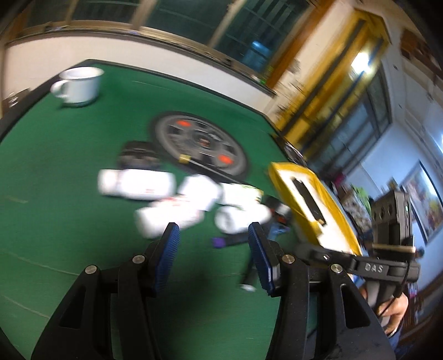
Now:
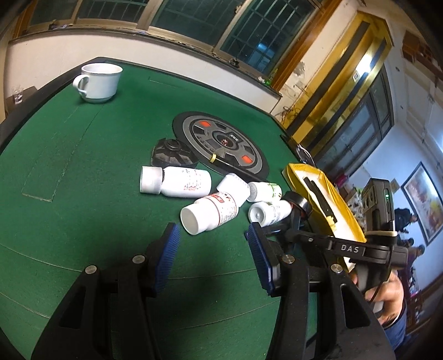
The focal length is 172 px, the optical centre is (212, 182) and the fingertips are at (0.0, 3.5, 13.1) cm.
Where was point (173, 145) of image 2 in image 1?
[138, 147]
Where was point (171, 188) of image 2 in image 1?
[129, 191]
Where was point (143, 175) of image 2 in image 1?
[102, 178]
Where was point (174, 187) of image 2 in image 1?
[133, 189]
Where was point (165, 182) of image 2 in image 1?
[123, 184]
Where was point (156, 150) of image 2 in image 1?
[121, 152]
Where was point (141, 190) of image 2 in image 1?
[101, 193]
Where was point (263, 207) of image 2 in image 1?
[231, 212]
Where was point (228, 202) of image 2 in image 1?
[187, 206]
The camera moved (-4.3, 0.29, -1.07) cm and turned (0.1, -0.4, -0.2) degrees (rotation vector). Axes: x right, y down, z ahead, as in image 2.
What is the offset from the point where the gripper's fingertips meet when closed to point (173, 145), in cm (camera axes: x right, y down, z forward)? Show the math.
Same point in image 1: (138, 147)
Lens distortion: too large to triangulate
Estimated depth ~ 22.3 cm
Right of the camera ~ -5.3 cm
Down from the camera ~ -4.9 cm
From the fingertips = (right, down, depth) - fingertips = (-5.3, -4.9, 22.3) - (0.0, 3.5, 13.1) = (-5.3, -8.4, 9.2) cm
Is that point where the fingertips would close? no
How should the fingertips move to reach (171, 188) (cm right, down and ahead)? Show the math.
Same point in image 1: (129, 191)
Lens distortion: too large to triangulate
Estimated depth ~ 17.8 cm
Right of the camera ~ -4.4 cm
Down from the camera ~ 0.7 cm
From the fingertips = (right, down, depth) - fingertips = (-4.4, 0.7, 17.8) - (0.0, 3.5, 13.1) = (-4.4, -2.8, 4.7) cm
Is that point where the fingertips would close? no
